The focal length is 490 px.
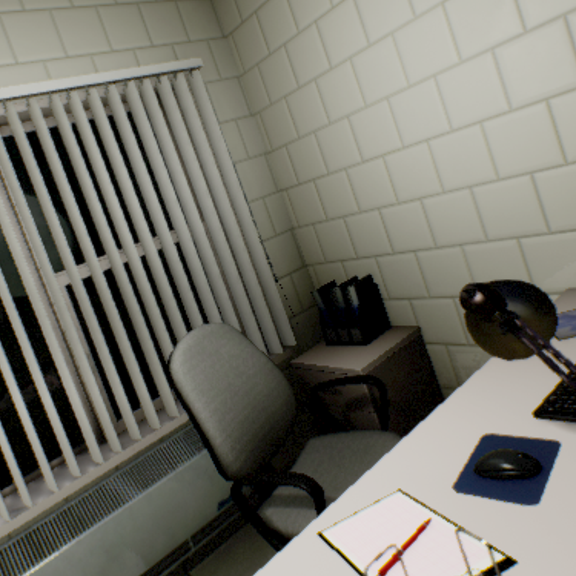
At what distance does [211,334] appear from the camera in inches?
78.9

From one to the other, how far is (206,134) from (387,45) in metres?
1.07

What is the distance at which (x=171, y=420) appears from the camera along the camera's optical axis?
2428 millimetres

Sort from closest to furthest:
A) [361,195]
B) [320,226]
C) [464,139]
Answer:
[464,139]
[361,195]
[320,226]

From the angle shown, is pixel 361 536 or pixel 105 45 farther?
pixel 105 45

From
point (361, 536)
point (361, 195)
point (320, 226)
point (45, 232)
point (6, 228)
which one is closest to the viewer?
point (361, 536)

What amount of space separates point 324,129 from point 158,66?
0.94 meters

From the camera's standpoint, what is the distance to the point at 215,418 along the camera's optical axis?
1.78 m

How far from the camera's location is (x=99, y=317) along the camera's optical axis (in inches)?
95.6

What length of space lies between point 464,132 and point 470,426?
126 centimetres

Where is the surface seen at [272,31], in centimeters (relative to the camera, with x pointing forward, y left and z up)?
(259, 9, 142)

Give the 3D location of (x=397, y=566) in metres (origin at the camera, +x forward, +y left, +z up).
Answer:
(1.03, -0.20, -0.52)

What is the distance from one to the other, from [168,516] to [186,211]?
1.48m

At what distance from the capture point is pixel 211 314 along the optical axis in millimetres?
2571

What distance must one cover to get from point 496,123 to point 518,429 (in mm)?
1234

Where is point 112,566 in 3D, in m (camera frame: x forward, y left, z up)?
(2.18, 0.78, -1.20)

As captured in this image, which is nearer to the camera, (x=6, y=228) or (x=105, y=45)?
(x=6, y=228)

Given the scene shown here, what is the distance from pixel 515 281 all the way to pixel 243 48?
2432mm

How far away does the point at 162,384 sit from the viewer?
2368 mm

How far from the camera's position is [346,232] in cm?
281

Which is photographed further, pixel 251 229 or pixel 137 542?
pixel 251 229

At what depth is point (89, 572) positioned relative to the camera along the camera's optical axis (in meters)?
2.12

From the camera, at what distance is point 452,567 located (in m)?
1.00
